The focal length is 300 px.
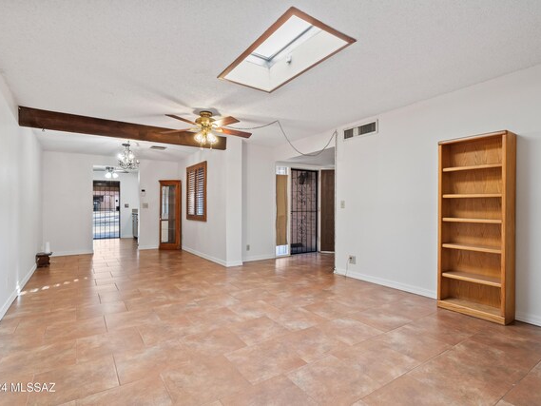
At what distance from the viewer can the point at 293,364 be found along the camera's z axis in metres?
2.24

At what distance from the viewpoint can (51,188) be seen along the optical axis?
24.2ft

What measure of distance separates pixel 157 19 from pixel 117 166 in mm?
6985

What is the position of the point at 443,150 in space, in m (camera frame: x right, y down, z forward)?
(2.06, -0.62, 3.49)

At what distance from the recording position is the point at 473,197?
327cm

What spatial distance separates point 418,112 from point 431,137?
399 millimetres

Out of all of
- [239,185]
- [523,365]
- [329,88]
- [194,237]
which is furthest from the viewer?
[194,237]

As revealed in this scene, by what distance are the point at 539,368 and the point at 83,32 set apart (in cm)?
437

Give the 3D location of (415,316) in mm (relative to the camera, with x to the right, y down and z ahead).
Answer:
(1580, 1236, 3203)

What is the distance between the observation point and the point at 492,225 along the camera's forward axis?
10.7ft

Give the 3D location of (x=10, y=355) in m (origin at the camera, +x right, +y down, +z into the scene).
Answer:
(-2.08, 1.22, 2.42)

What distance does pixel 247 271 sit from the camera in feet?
17.9

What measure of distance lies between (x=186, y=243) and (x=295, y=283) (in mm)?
4374

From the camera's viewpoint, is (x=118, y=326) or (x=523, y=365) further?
(x=118, y=326)

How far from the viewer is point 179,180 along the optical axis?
8621mm

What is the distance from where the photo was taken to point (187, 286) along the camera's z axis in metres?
4.47

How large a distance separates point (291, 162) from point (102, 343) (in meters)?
5.15

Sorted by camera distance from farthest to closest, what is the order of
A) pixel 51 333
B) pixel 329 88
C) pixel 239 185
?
pixel 239 185 > pixel 329 88 > pixel 51 333

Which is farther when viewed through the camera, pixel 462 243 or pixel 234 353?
pixel 462 243

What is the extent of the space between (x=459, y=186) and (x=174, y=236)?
23.3ft

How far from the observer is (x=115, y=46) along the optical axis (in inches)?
103

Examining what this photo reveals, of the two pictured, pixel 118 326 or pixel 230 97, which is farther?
pixel 230 97

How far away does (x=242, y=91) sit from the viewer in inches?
141
